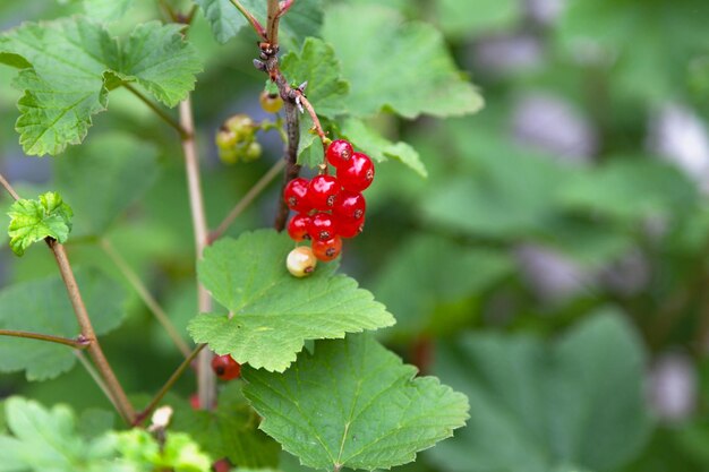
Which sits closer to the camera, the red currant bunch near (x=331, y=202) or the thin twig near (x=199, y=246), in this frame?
Should be the red currant bunch.
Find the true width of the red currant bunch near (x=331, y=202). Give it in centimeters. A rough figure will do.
Approximately 2 cm.
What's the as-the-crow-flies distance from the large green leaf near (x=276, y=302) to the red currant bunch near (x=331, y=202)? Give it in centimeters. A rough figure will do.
3 cm or so.
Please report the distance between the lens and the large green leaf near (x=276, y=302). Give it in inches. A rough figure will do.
15 in or so.
